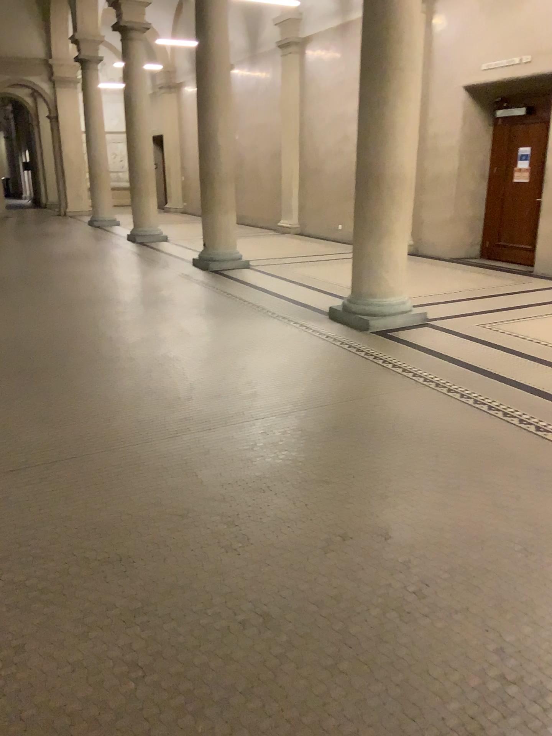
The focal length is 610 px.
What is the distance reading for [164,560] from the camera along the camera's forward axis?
2.43 metres

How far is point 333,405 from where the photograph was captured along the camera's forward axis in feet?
13.1

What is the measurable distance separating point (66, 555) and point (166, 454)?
94 cm

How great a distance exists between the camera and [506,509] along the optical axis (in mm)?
2787

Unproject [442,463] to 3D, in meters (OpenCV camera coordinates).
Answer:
(0.89, 0.54, 3.23)

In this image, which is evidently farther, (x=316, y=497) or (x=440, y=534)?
(x=316, y=497)

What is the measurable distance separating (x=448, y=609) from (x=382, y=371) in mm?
2636

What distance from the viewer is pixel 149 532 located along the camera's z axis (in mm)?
2615

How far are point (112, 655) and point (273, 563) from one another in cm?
70

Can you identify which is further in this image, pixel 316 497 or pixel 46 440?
pixel 46 440

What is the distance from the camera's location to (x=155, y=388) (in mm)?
4254

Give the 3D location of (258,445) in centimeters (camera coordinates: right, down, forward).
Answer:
(-9, 48, 343)

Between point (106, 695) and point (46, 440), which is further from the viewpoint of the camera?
point (46, 440)

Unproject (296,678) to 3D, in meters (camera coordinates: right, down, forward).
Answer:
(0.07, 0.98, 1.87)

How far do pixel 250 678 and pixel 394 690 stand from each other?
0.43m

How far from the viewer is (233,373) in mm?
4547

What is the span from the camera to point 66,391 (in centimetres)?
418

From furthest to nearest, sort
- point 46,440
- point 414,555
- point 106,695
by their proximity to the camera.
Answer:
1. point 46,440
2. point 414,555
3. point 106,695

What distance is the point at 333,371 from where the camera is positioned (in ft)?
15.2

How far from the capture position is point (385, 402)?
4055 mm

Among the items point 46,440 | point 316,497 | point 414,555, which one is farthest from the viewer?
point 46,440

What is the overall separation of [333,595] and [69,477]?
5.02 feet

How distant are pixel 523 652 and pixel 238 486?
1.46 meters
